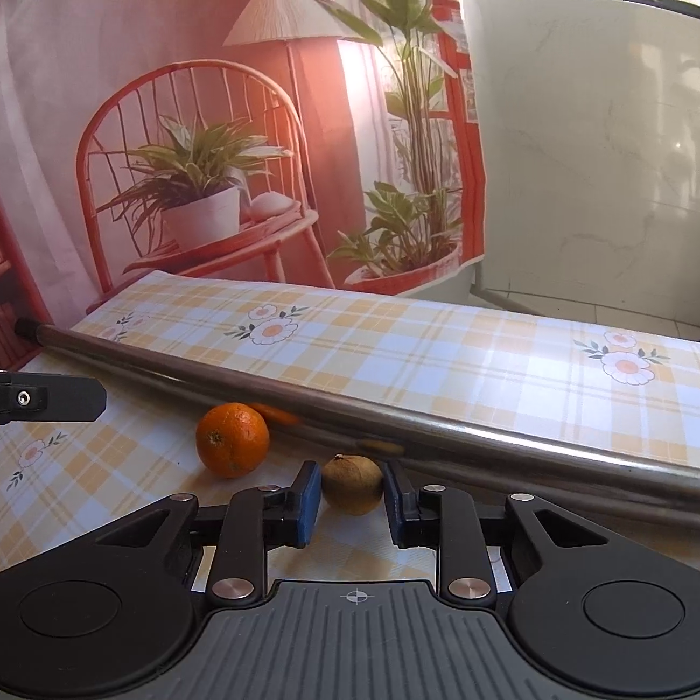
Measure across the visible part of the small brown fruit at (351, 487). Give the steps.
Real size ≈ 2.0 cm
Edges: (350, 513), (353, 455)
Size in pixels = √((353 − 350)² + (513 − 455)²) = 58 px
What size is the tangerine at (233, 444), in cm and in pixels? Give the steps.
Real size ≈ 3.7 cm
Edges: (220, 405), (243, 474)
Size in pixels = √((243 − 220)² + (474 − 405)²) = 73 px
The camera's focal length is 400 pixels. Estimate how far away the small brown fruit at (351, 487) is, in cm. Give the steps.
Depth = focal length × real size / size in pixels = 400 × 2.0 / 58 = 13.8 cm
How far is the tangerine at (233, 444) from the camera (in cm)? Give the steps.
Depth = focal length × real size / size in pixels = 400 × 3.7 / 73 = 20.3 cm
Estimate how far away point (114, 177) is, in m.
0.50
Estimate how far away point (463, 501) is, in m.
0.09
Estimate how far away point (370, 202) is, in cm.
79.0
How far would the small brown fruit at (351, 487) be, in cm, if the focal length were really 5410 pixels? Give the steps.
Depth = focal length × real size / size in pixels = 5410 × 2.0 / 58 = 186.6 cm
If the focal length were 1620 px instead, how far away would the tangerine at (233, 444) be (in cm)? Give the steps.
Depth = focal length × real size / size in pixels = 1620 × 3.7 / 73 = 82.1 cm
